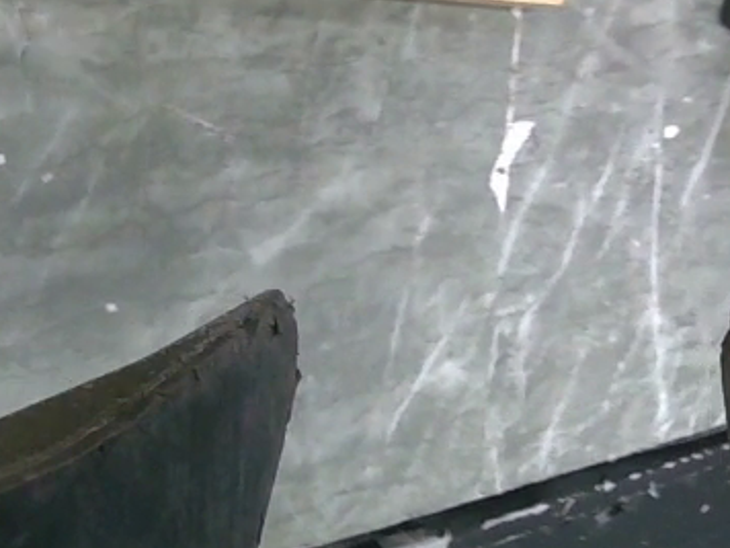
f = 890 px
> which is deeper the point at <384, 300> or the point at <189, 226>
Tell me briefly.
The point at <384, 300> is farther.
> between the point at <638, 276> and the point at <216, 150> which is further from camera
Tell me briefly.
The more distant is the point at <638, 276>.
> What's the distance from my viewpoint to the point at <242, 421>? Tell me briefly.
It's roughly 12.8 cm from the lens.
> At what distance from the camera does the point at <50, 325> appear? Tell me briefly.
Estimated at 23.1 cm.
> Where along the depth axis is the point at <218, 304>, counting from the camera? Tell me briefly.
25.2 cm from the camera.
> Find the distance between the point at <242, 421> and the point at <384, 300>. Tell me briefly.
Roughly 15.4 cm in a straight line.
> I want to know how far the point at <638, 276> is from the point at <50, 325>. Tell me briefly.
Looks like 21.2 cm.
